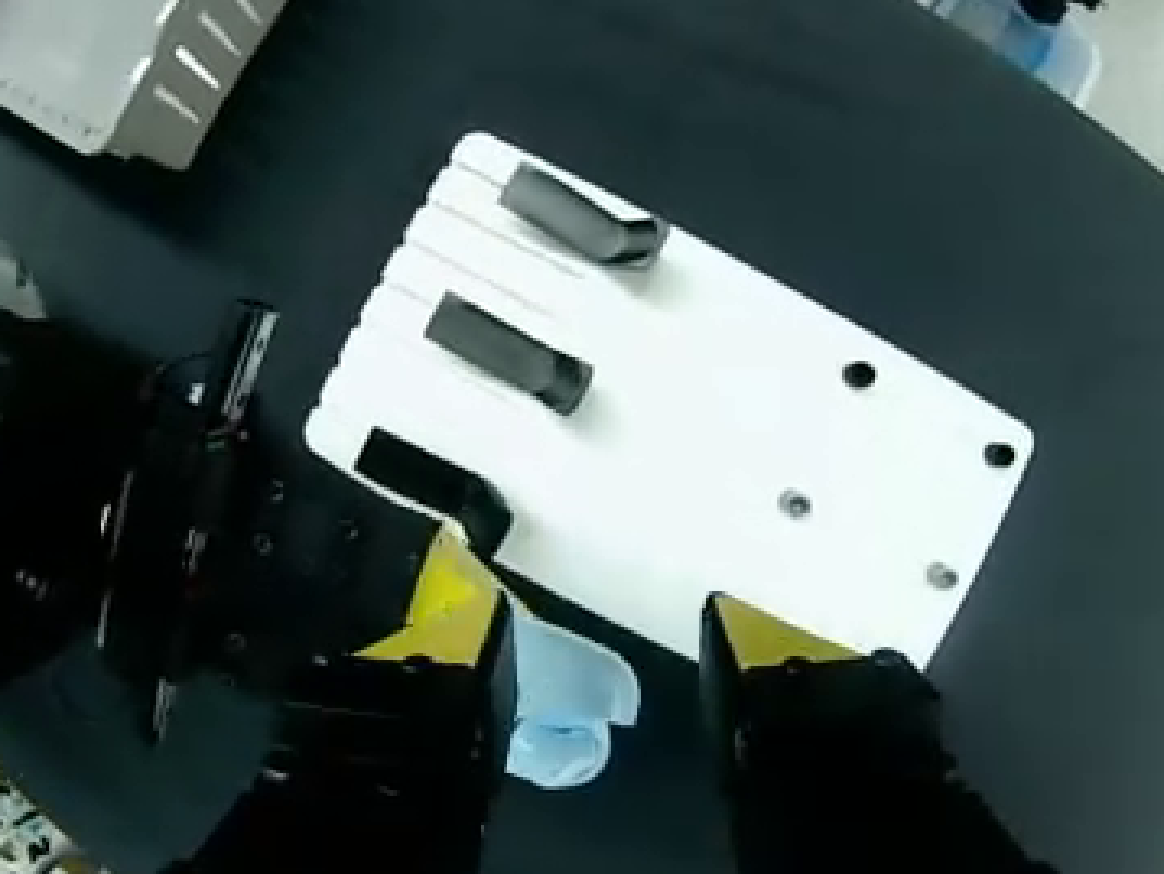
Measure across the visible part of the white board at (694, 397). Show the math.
Actual size ~ 15.6 cm
Opposite edges: (582, 604), (760, 279)
Apparent size = sqrt((760 - 582)**2 + (604 - 279)**2) = 371 px
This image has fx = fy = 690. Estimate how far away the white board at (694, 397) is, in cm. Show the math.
Depth = focal length * actual size / apparent size = 690 * 15.6 / 371 = 29.0 cm
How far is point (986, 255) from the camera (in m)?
0.29
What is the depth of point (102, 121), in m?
0.31
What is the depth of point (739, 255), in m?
0.29
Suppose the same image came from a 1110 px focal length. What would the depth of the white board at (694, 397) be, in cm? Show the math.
Depth = focal length * actual size / apparent size = 1110 * 15.6 / 371 = 46.7 cm
